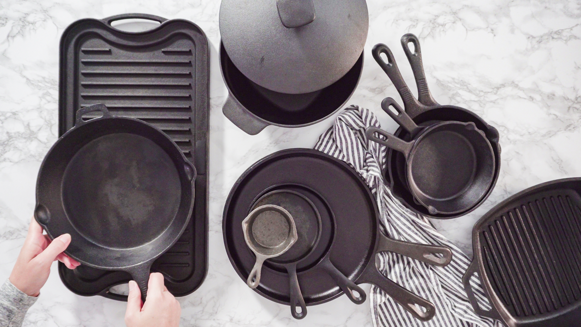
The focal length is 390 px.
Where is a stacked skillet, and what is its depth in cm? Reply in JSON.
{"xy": [434, 147], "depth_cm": 68.0}
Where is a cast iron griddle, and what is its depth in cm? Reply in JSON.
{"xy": [149, 97], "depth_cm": 68.4}
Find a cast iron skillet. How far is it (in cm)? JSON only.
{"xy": [335, 237], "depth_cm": 68.1}
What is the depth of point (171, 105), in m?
0.682
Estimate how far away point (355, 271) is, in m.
0.687
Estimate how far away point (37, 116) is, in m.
0.718
